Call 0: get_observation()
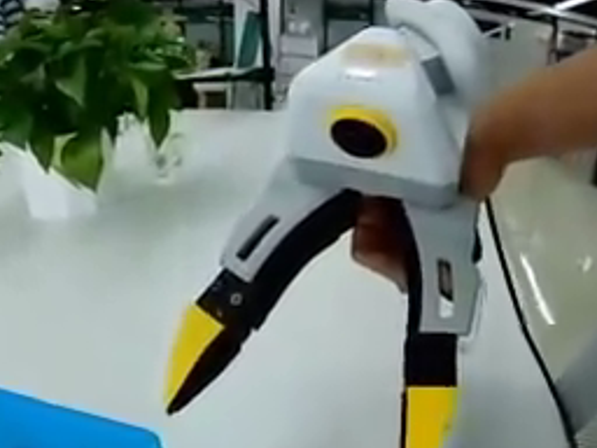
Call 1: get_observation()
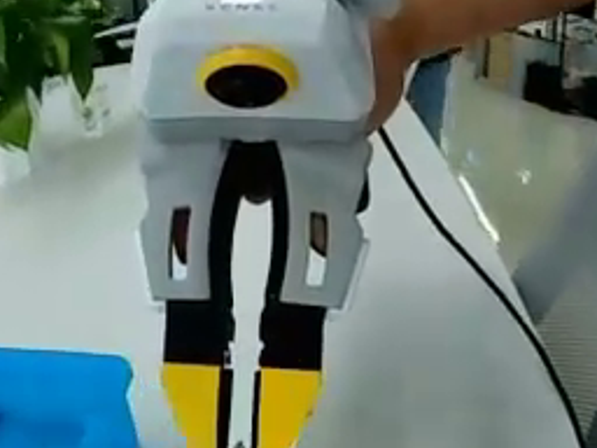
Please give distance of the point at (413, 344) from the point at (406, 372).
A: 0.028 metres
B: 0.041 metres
A
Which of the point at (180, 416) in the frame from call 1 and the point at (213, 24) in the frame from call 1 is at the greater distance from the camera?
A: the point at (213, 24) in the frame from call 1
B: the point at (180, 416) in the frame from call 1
B
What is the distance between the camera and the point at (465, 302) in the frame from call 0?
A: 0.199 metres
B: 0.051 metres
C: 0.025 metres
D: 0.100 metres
A
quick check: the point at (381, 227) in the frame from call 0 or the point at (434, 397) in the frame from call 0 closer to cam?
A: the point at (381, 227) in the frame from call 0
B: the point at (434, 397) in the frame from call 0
B
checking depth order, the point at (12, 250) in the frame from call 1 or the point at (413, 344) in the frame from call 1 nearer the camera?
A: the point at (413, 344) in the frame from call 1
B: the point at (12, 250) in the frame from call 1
A
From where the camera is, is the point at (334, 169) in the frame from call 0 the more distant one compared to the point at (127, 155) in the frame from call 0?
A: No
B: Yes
A
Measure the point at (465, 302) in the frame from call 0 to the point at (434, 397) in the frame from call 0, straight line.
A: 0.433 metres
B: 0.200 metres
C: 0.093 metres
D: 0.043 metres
D
